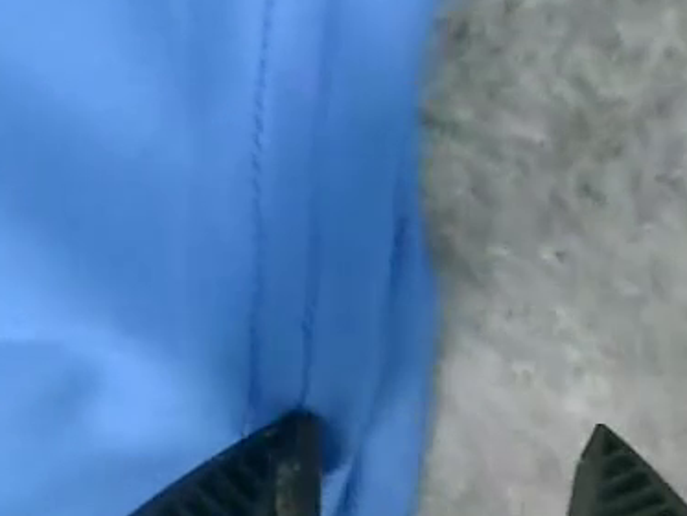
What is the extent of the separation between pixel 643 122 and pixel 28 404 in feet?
0.34

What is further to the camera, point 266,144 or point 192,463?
point 192,463

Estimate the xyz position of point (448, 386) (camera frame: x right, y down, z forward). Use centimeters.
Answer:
(1.7, 2.1, 13.6)

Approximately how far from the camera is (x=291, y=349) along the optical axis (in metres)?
0.13

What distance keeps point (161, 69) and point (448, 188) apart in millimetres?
44

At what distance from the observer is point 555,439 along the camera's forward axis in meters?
0.14

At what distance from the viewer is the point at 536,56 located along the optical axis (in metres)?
0.12

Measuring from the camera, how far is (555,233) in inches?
4.94

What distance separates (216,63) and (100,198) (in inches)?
1.04

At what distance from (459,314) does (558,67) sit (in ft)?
0.13

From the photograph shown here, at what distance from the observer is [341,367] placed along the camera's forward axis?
0.422 feet

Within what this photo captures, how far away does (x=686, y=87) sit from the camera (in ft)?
0.38

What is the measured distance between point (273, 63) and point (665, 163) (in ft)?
0.19

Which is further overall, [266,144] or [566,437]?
[566,437]

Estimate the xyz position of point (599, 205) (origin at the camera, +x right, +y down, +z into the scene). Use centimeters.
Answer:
(3.8, -0.8, 12.4)

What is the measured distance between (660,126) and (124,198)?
7.8 centimetres

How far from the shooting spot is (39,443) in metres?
0.14

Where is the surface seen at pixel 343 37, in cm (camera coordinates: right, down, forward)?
(0.0, -2.9, 11.0)

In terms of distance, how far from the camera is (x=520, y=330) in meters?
0.13

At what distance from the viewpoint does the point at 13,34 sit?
0.379 feet
